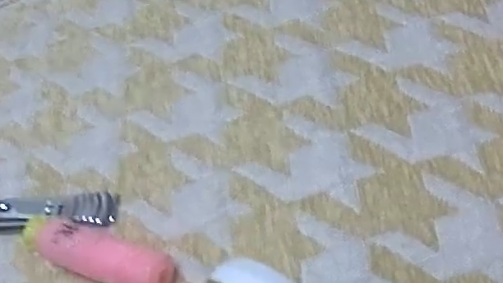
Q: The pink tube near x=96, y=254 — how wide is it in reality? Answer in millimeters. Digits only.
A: 18
